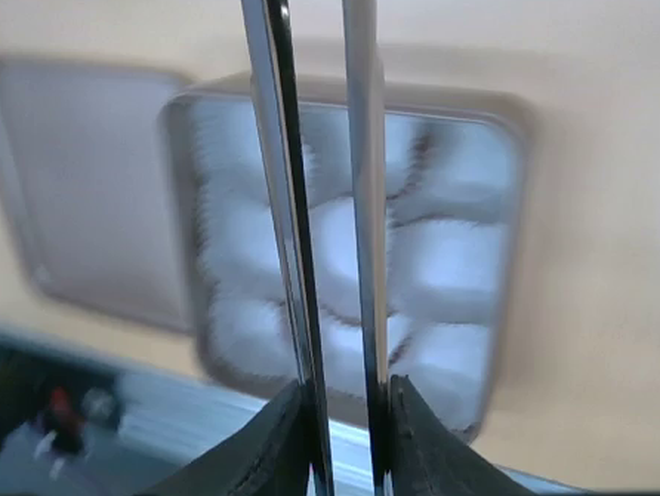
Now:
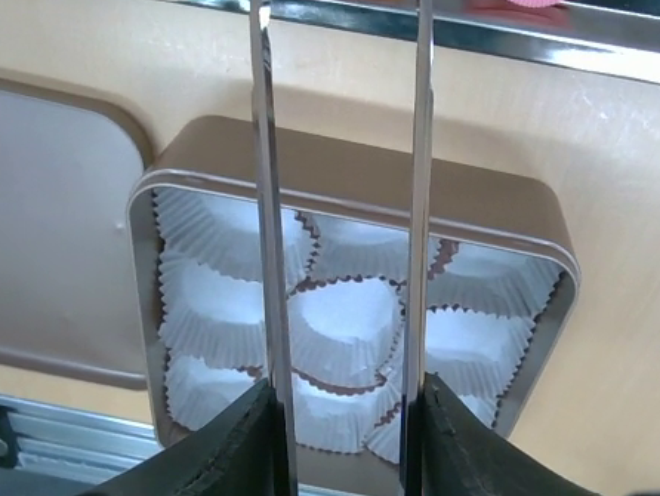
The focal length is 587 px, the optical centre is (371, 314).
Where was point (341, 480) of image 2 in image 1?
[356, 414]
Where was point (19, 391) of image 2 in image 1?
[125, 344]
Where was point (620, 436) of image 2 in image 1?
out of view
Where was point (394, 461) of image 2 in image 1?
hidden
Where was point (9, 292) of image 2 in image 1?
[115, 243]
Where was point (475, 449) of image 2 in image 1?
on the gripper
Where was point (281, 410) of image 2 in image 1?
on the gripper
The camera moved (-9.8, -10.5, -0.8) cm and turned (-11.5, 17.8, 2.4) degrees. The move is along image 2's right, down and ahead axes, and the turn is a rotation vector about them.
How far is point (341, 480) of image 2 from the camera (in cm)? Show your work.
Match in image 1: (356, 414)
Lens distortion: small
Without the rotation = (356, 414) rotated by (11.5, -17.8, -2.4) degrees = (169, 301)
Disparity in y = 301 − 480 = -179 px
Pixels from centre = 301 − 314 = -13 px
Depth = (focal length × move down − pixels from centre × move ahead) / disparity = (587 × (-10.5) − (-13) × (-0.8)) / (-179) = (-6163.5 − 10.4) / (-179) = -6173.9 / (-179) = 34.5 cm
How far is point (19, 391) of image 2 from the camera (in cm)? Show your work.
Match in image 1: (125, 344)
Lens distortion: small
Without the rotation = (125, 344) rotated by (11.5, -17.8, -2.4) degrees = (-136, 235)
Disparity in y = 235 − 391 = -156 px
Pixels from centre = 235 − 314 = -79 px
Depth = (focal length × move down − pixels from centre × move ahead) / disparity = (587 × (-10.5) − (-79) × (-0.8)) / (-156) = (-6163.5 − 63.2) / (-156) = -6226.7 / (-156) = 39.9 cm
